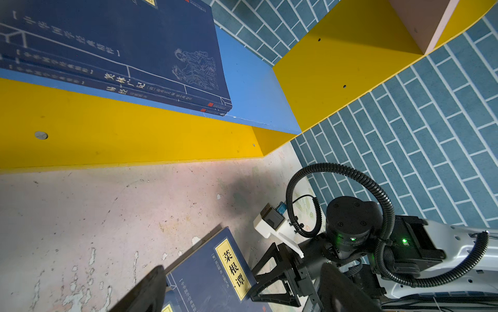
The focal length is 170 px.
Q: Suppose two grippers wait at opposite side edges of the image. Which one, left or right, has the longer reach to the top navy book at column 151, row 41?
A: Right.
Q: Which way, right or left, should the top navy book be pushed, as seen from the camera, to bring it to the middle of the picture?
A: Right.
